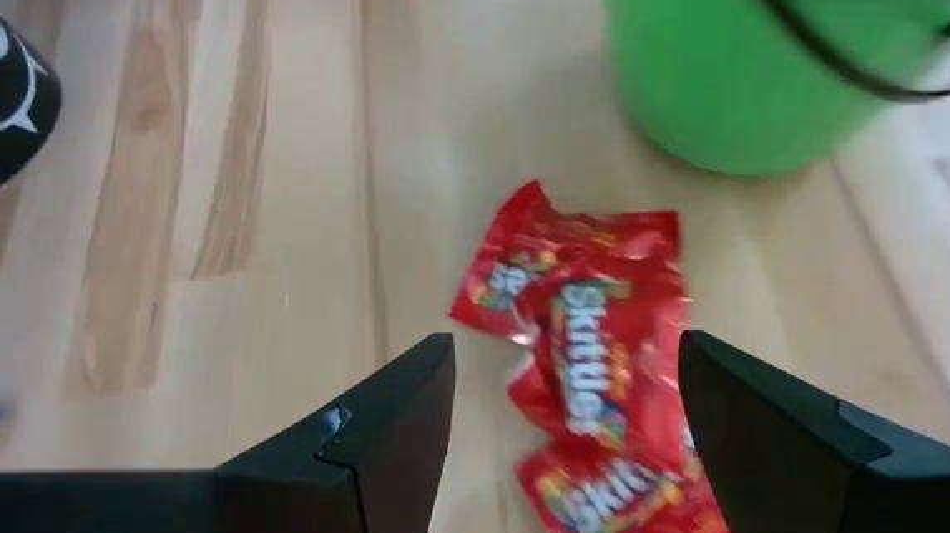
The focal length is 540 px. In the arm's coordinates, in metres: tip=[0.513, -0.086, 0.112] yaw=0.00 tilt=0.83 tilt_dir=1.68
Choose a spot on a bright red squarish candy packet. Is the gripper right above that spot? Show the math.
Bright red squarish candy packet: pixel (595, 386)
Going straight down, the gripper lands at: (589, 434)
Offset right in the picture ≈ 0.003 m
Offset up in the picture ≈ 0.016 m
Picture right, in the arm's axes = (cos(yaw), sin(yaw)) = (cos(0.00), sin(0.00)) = (1.000, 0.000)
Picture up, in the arm's axes = (-sin(yaw), cos(yaw)) = (0.000, 1.000)
Move = offset right · picture right + offset up · picture up = 0.003 · (1.000, 0.000) + 0.016 · (0.000, 1.000) = (0.003, 0.016) m
Target = tip + move = (0.513, -0.086) + (0.003, 0.016) = (0.516, -0.070) m
Distance to move = √(0.003² + 0.016²) = 0.016 m
Lined up (within 0.02 m)? 0.016 < 0.02, so yes
